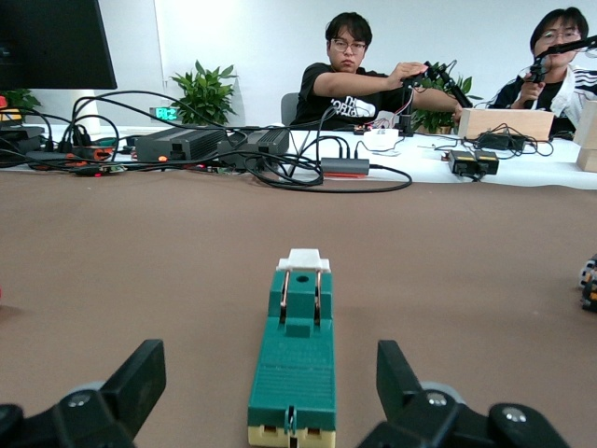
What's the camera's distance to the white desk at (420,164)?
Estimated at 833 mm.
Say whether the dark monitor is located less than 400 mm from the camera that shot this.
no
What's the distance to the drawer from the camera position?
This photo doesn't show any drawer.
